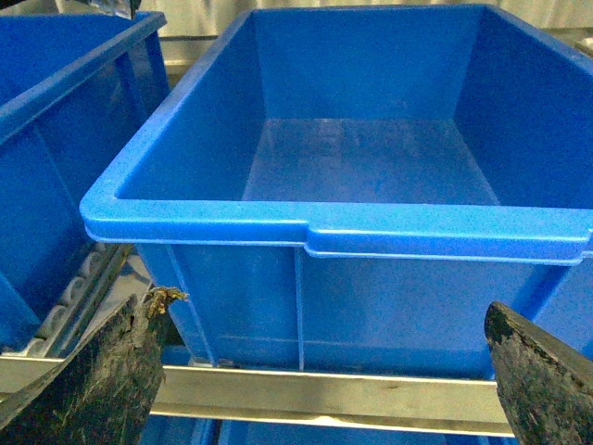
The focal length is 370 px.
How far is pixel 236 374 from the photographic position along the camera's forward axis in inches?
10.54

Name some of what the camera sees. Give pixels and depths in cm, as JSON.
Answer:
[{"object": "empty bin", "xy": [306, 227], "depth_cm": 16.5}]

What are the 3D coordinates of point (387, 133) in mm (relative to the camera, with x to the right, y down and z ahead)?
(146, -148, 589)

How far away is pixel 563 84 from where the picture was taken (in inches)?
13.04

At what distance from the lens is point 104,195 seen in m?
0.188

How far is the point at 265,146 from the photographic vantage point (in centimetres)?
57.0

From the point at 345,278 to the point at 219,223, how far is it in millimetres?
74

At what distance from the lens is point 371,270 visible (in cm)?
19.2

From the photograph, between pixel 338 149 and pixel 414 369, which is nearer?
pixel 414 369

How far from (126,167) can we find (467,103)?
51.4 centimetres

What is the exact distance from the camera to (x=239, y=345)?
0.268 metres

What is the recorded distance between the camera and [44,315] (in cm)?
34.6

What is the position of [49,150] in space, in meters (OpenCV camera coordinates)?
(-0.226, -0.069, 0.334)

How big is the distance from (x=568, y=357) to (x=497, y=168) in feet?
1.438

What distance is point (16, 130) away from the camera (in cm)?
28.8

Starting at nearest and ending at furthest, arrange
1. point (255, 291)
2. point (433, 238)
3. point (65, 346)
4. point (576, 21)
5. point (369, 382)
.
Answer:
point (433, 238) < point (255, 291) < point (369, 382) < point (65, 346) < point (576, 21)

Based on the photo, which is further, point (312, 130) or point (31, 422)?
point (312, 130)

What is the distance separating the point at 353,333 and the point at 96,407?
19.2 cm
